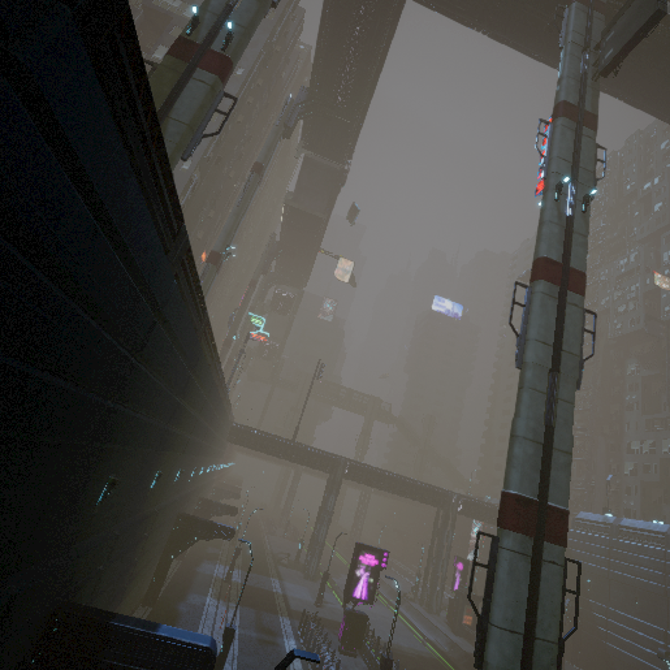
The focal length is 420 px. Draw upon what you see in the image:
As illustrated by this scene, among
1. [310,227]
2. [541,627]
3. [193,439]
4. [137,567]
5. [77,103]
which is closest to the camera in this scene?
[77,103]

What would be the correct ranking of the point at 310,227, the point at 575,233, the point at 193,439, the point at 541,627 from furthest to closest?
the point at 310,227
the point at 193,439
the point at 575,233
the point at 541,627

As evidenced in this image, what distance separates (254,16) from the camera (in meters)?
16.5

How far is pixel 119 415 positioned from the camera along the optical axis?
888cm

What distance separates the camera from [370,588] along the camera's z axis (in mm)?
27646

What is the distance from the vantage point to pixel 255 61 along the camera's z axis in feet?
133

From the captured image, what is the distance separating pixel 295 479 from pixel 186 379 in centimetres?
6888

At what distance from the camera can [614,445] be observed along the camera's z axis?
2414 inches

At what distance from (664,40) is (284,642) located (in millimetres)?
45239

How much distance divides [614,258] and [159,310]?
86.4 meters

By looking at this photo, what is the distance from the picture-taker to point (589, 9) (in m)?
21.4

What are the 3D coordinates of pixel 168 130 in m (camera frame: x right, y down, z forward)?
(-5.65, -6.99, 14.22)

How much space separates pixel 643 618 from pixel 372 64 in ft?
173

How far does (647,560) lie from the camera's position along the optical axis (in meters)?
36.7

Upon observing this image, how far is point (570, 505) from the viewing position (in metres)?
64.2

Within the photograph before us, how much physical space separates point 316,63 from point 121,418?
1486 inches

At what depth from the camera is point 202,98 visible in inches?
585

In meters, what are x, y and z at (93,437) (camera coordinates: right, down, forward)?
(-4.40, 1.86, 7.94)

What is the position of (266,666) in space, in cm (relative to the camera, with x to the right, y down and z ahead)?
(-339, 1653, 2177)

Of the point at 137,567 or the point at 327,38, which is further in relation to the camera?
the point at 327,38

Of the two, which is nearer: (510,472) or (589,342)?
(510,472)

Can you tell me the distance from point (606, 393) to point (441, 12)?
199ft

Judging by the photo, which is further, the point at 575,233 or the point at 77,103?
the point at 575,233
